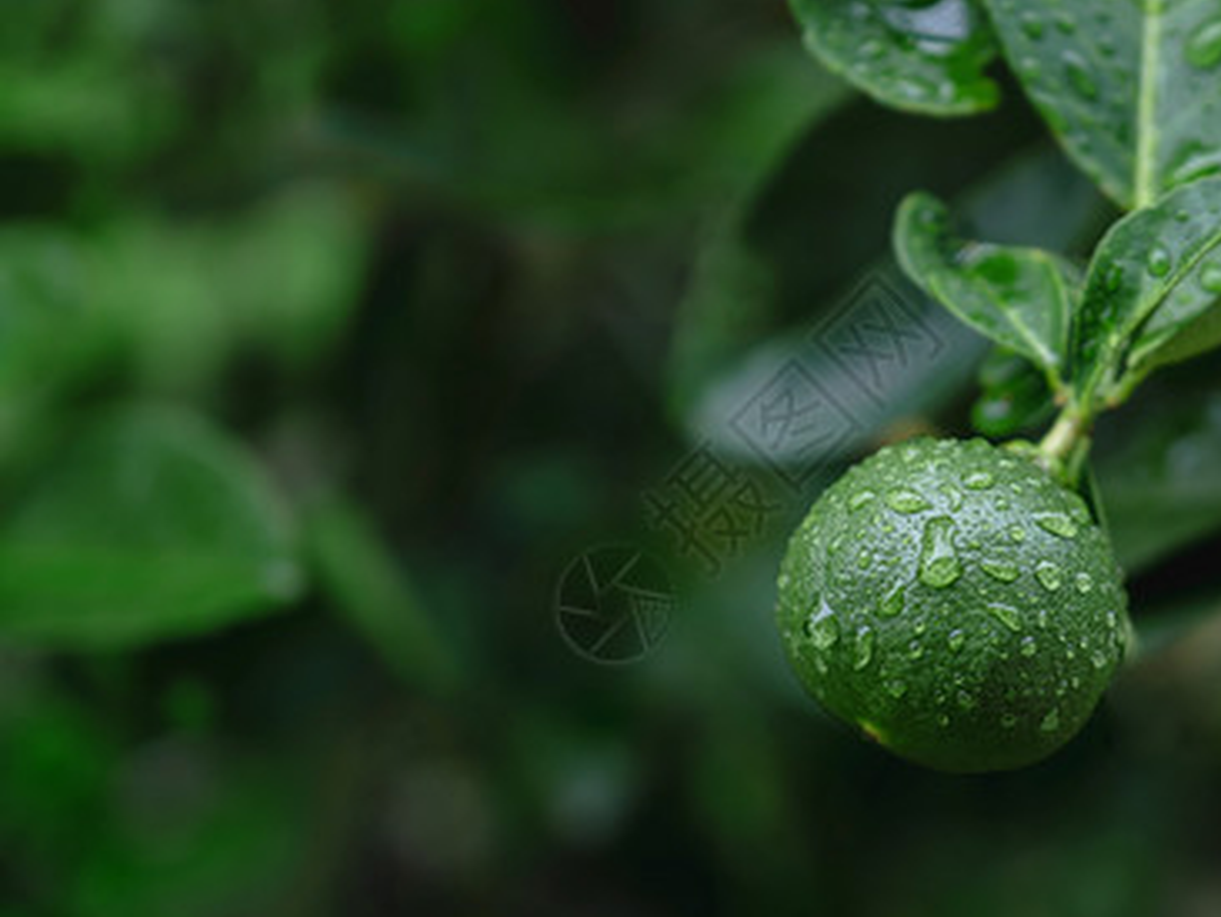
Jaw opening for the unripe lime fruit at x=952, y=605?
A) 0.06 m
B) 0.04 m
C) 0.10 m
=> B) 0.04 m
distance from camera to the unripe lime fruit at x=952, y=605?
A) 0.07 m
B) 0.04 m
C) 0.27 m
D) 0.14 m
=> C) 0.27 m
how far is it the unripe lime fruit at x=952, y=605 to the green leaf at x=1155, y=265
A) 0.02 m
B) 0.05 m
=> B) 0.05 m
